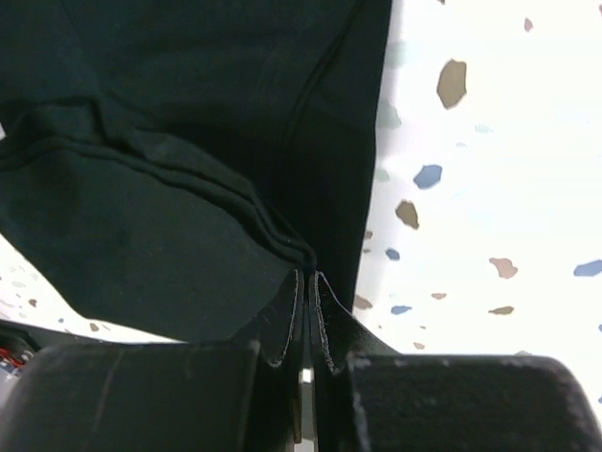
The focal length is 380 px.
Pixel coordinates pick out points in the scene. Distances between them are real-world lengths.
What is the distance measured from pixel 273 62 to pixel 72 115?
127 mm

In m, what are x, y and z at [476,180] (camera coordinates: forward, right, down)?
(0.181, 0.085, -0.022)

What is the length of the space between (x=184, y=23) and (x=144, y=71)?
0.034 m

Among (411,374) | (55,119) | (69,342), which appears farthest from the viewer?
(69,342)

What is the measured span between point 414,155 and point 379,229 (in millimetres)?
50

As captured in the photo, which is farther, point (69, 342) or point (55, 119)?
point (69, 342)

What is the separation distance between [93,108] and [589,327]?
0.311 m

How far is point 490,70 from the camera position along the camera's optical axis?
151 mm

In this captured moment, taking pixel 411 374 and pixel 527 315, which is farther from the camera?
pixel 527 315

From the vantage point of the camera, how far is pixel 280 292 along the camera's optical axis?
4.56 inches

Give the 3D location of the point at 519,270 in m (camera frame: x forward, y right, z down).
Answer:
(0.205, 0.122, 0.025)

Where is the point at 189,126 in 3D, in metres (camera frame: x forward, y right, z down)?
(0.197, -0.057, -0.051)

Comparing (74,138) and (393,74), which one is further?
(74,138)

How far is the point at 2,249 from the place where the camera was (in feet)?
1.168

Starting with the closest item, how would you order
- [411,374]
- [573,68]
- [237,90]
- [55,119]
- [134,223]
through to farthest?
[411,374] < [573,68] < [237,90] < [55,119] < [134,223]

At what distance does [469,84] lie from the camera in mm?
156

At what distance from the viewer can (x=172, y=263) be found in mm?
271

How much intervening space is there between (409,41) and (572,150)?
0.281ft

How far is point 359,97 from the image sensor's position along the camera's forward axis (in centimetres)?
16.8

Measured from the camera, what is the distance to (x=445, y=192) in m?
0.190

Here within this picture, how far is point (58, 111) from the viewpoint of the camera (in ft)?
0.707

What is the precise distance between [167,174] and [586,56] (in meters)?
0.204

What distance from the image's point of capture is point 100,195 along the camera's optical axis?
0.821ft
